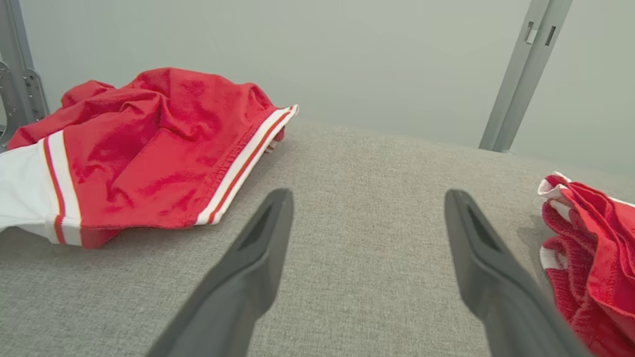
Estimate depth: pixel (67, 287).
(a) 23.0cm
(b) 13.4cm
(a) 23.0cm
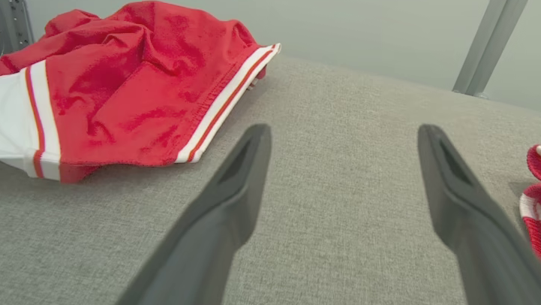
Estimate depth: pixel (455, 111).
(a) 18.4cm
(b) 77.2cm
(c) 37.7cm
(c) 37.7cm
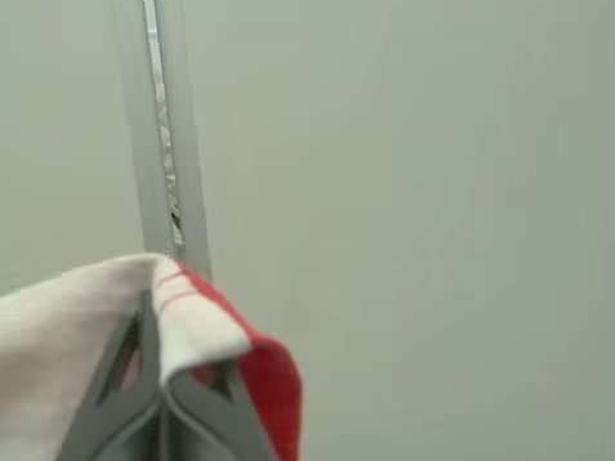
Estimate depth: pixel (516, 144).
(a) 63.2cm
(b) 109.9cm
(a) 63.2cm
